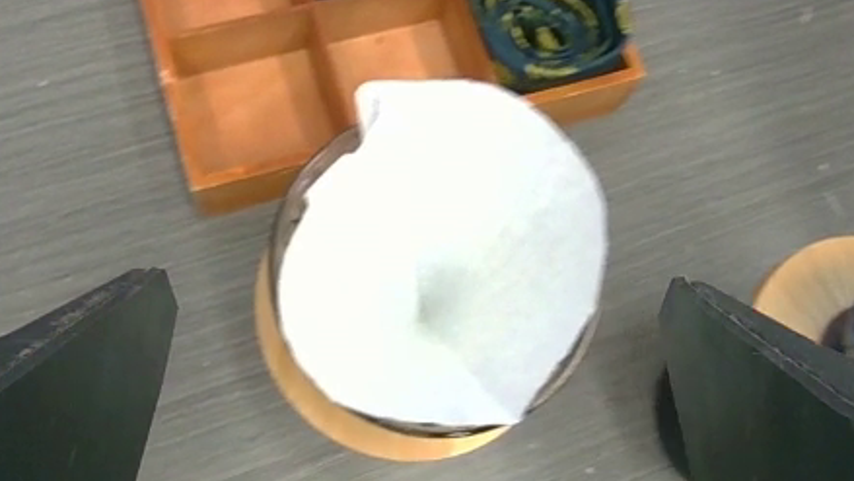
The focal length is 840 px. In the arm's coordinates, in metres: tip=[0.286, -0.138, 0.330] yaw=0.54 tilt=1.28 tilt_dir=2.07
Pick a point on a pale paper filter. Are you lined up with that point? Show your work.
Pale paper filter: pixel (491, 178)
Where the gripper would land if it went straight down: (362, 393)
Gap right in the picture: about 0.037 m
Gap up in the picture: about 0.067 m
Picture right, in the arm's axes = (cos(yaw), sin(yaw)) = (cos(0.54), sin(0.54)) = (0.858, 0.514)
Picture up, in the arm's axes = (-sin(yaw), cos(yaw)) = (-0.514, 0.858)
Move = gap right * picture right + gap up * picture up = 0.037 * (0.858, 0.514) + 0.067 * (-0.514, 0.858) = (-0.003, 0.077) m
New position = tip + move = (0.286, -0.138) + (-0.003, 0.077) = (0.283, -0.061) m
Length of the move = sqrt((-0.003)^2 + 0.077^2) = 0.077 m
Lined up (within 0.02 m)? 0.077 >= 0.02, so no
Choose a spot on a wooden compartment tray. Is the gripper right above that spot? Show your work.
Wooden compartment tray: pixel (269, 51)
Where the gripper would land if it went straight down: (362, 393)
Gap right in the picture: about -0.047 m
Gap up in the picture: about 0.229 m
Picture right, in the arm's axes = (cos(yaw), sin(yaw)) = (cos(0.54), sin(0.54)) = (0.858, 0.514)
Picture up, in the arm's axes = (-sin(yaw), cos(yaw)) = (-0.514, 0.858)
Move = gap right * picture right + gap up * picture up = -0.047 * (0.858, 0.514) + 0.229 * (-0.514, 0.858) = (-0.158, 0.172) m
New position = tip + move = (0.286, -0.138) + (-0.158, 0.172) = (0.128, 0.034) m
Length of the move = sqrt((-0.158)^2 + 0.172^2) = 0.234 m
Lined up (within 0.02 m)? 0.234 >= 0.02, so no
